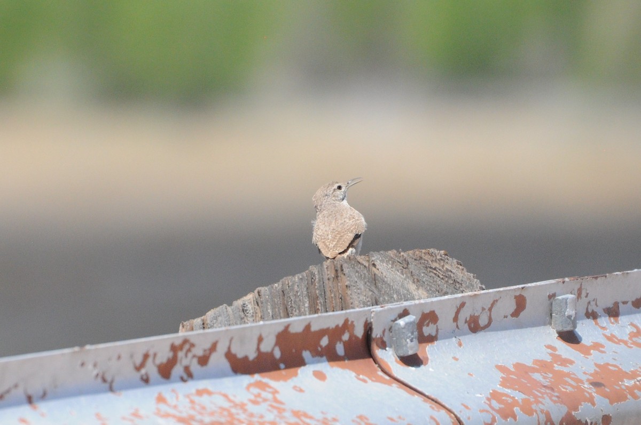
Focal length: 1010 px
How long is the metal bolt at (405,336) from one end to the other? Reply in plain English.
It's about 1.6 inches long.
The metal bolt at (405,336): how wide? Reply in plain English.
My estimate is 1.0 inches.
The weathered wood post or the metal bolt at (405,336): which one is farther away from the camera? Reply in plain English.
Looks like the weathered wood post.
